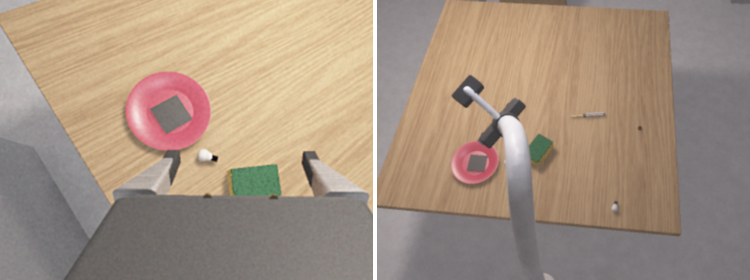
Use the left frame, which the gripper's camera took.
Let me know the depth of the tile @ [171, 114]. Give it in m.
Approximately 0.518 metres.
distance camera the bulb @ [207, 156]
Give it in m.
Looks like 0.493 metres.
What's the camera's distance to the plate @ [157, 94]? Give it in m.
0.529 metres or so.
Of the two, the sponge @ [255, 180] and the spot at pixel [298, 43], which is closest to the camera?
I'd say the sponge @ [255, 180].
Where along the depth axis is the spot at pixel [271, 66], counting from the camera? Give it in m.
The spot at pixel [271, 66] sits about 0.556 metres away.
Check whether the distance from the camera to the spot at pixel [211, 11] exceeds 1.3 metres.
no
